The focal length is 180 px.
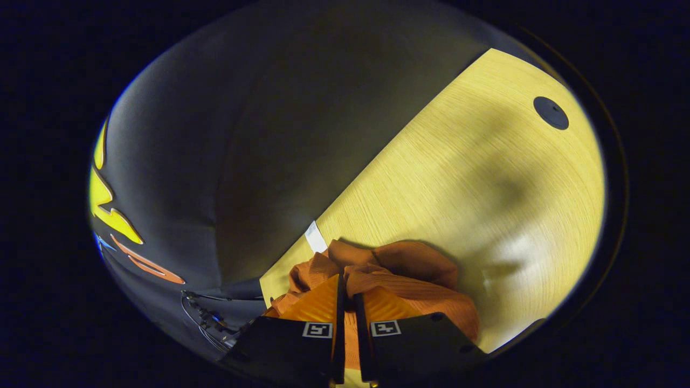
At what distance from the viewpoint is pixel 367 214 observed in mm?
277

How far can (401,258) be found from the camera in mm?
191

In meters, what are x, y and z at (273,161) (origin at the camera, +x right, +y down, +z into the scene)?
(-0.081, -0.046, 0.176)

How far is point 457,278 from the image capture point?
0.15 metres

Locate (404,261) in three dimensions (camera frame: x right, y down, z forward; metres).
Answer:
(0.070, 0.087, 0.188)

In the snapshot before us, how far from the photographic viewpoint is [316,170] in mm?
232

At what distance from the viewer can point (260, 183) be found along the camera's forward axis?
0.19 meters

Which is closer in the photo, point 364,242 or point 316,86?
point 316,86

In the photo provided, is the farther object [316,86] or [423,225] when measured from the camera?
[423,225]

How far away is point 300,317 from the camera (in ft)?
0.23

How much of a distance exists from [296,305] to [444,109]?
0.32 metres

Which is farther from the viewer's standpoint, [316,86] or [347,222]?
[347,222]

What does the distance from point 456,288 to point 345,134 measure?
25.0 centimetres

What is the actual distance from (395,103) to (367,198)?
0.17 metres

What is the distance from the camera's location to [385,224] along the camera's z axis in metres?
0.25

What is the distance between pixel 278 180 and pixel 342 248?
14.8cm

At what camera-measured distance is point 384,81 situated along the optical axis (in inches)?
5.92

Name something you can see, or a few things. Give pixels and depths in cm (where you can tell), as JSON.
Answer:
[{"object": "dark round cap", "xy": [551, 112]}, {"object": "table", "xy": [485, 189], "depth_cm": 15.0}, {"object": "sweater", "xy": [409, 279]}]
